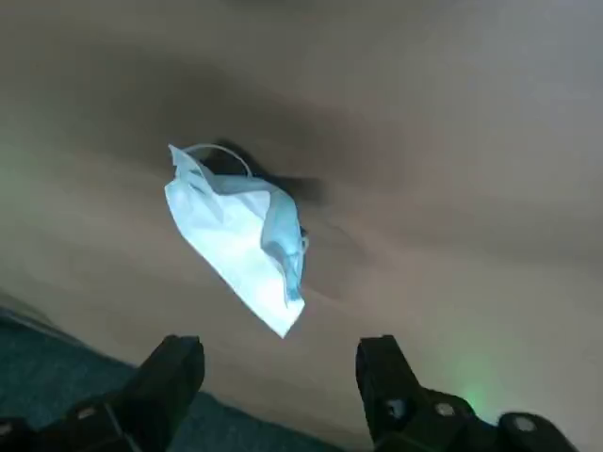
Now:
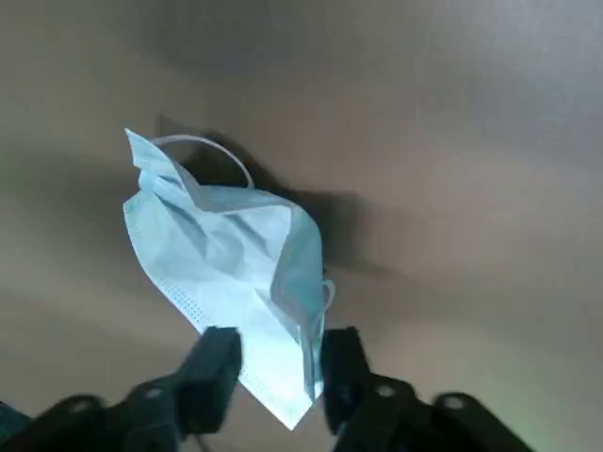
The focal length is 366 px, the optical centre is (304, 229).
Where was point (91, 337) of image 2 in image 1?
[143, 281]
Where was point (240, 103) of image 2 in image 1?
[240, 123]
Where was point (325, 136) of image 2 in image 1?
[294, 143]
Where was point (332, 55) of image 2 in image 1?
[293, 96]
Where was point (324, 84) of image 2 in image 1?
[290, 113]
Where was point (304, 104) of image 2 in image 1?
[279, 124]
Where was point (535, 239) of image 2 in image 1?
[432, 207]
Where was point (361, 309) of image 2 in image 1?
[330, 255]
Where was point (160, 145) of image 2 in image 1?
[189, 152]
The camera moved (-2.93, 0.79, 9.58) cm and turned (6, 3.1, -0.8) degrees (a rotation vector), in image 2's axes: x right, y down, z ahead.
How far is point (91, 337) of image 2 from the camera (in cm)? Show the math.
Match in image 1: (143, 281)
Lens distortion: small
With the camera's turn undone = (143, 281) rotated by (-6, -3.1, 0.8) degrees = (114, 320)
Shift in x = 114 - 91 = 23 px
Pixels from centre = 114 - 304 = -190 px
Depth = (focal length * move right - pixels from centre * move ahead) / shift = (366 * (-2.93) - (-190) * 9.58) / 23 = (-1072.38 - (-1820.2)) / 23 = 747.82 / 23 = 32.5 cm
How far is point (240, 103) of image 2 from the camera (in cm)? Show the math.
Match in image 1: (240, 123)
Lens distortion: small
With the camera's turn undone = (240, 123) rotated by (-6, -3.1, 0.8) degrees = (222, 162)
Shift in y = 162 - 103 = 59 px
Pixels from centre = 162 - 229 = -67 px
Depth = (focal length * move down - pixels from centre * move ahead) / shift = (366 * 0.79 - (-67) * 9.58) / 59 = (289.14 - (-641.86)) / 59 = 931 / 59 = 15.8 cm
